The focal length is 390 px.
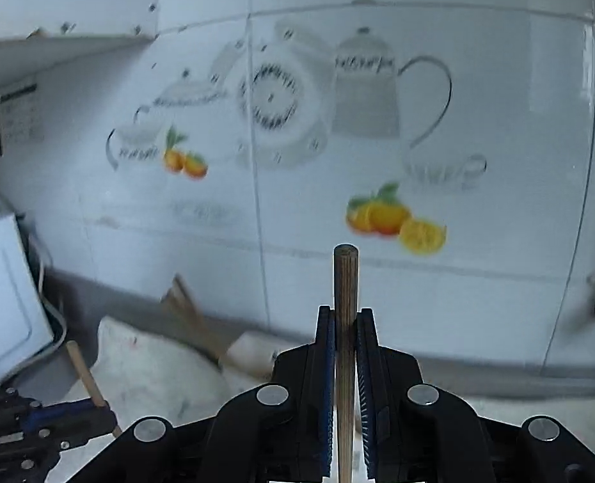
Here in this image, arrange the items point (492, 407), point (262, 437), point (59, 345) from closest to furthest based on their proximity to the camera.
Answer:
point (262, 437), point (492, 407), point (59, 345)

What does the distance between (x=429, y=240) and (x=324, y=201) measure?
0.361ft

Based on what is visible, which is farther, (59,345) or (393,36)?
(59,345)

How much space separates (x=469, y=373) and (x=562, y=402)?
0.380 ft

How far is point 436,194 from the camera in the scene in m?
0.344

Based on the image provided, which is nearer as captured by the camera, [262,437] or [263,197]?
[262,437]

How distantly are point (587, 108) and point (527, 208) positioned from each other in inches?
4.31

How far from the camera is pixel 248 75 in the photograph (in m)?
0.370

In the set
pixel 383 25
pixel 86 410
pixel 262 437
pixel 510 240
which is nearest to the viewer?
pixel 262 437

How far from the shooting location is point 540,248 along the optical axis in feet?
1.055

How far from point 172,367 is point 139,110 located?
13.81 inches

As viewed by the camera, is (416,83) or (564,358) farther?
(564,358)

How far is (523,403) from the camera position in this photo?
0.350 metres

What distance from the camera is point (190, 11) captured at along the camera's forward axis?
0.365 m

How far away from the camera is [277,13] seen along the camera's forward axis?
334 millimetres

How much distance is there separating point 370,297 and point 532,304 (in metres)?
0.172

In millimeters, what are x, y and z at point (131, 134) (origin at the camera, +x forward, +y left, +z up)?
(456, 213, 132)

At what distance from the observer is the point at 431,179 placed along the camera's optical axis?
34.0cm

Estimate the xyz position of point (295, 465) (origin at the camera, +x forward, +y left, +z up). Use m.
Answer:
(0.067, 0.001, -0.043)

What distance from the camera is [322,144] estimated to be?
1.208 feet

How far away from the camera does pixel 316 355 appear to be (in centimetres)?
9.6

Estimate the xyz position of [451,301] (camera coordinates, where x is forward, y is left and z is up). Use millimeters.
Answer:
(379, -156, -63)

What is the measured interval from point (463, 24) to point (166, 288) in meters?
0.485
